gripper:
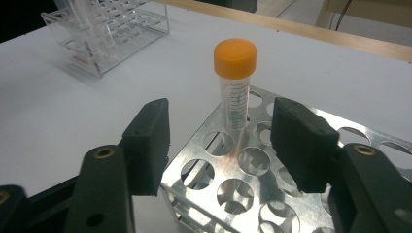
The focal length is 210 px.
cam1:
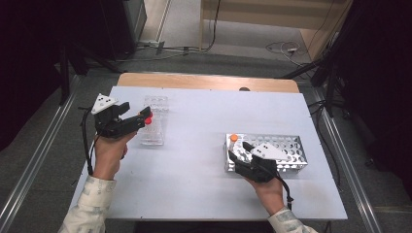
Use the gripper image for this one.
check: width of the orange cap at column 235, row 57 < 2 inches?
Yes.
